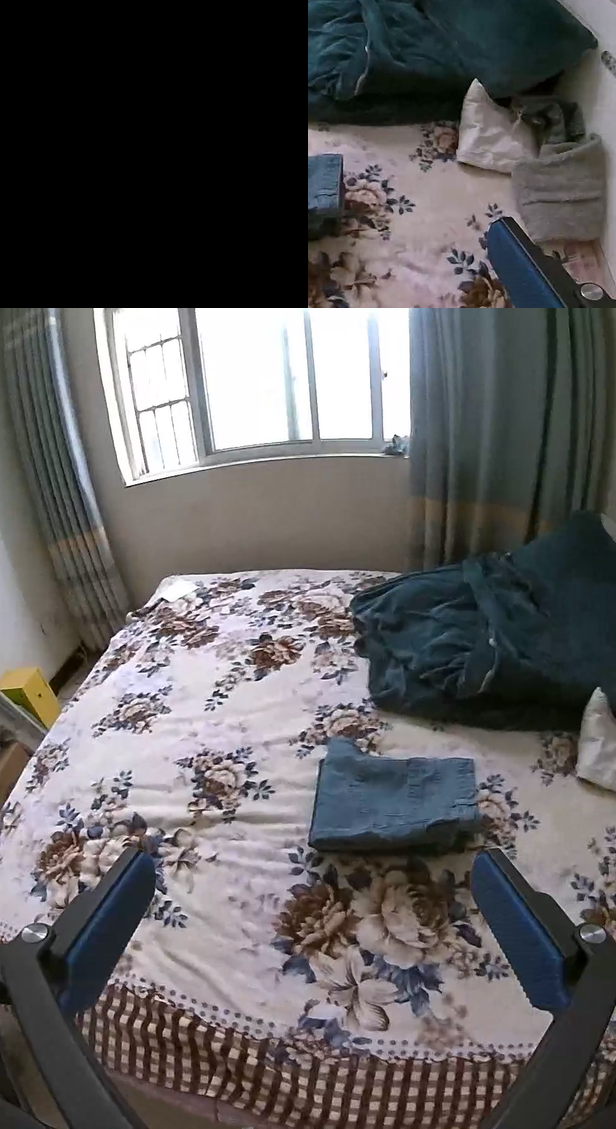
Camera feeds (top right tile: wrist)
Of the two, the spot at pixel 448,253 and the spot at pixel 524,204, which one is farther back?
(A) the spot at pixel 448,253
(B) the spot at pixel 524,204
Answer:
B
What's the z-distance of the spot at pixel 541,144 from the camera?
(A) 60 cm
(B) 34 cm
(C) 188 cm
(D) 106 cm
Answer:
D
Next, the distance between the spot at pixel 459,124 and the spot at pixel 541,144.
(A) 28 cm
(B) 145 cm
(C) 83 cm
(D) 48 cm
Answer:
A
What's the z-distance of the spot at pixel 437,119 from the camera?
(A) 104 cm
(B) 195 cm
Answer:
A
